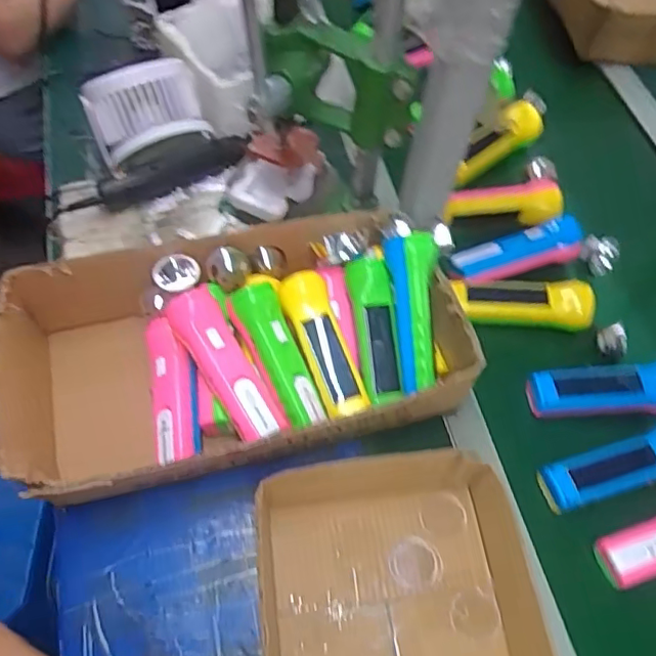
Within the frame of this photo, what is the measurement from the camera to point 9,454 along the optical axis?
0.45 metres

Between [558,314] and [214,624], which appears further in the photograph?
[558,314]

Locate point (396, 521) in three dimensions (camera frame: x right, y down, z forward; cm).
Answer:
(6.5, 18.4, 51.8)

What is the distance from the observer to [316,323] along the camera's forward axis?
56.8cm

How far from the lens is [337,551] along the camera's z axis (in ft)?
1.64

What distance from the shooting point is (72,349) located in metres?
0.62

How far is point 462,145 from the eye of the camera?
0.57 metres

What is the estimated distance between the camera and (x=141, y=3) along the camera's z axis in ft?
3.20

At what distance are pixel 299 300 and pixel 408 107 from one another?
207 mm

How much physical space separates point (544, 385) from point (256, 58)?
429 millimetres

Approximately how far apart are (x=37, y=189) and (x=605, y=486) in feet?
3.69

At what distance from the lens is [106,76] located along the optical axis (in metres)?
0.70

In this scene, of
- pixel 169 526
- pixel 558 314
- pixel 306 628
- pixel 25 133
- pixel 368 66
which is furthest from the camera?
pixel 25 133

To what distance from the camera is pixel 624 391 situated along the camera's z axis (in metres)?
0.60

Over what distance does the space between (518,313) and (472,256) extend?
3.64 inches

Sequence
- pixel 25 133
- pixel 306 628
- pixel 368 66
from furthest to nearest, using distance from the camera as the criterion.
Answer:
pixel 25 133 > pixel 368 66 > pixel 306 628

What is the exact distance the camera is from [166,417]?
1.748 feet

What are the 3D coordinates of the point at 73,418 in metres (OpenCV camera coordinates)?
(-0.281, 0.101, 0.615)

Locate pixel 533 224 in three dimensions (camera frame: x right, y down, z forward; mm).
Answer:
(257, -124, 746)

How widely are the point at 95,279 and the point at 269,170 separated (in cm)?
25.7

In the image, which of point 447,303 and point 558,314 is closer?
point 447,303

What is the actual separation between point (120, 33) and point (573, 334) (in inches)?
31.74
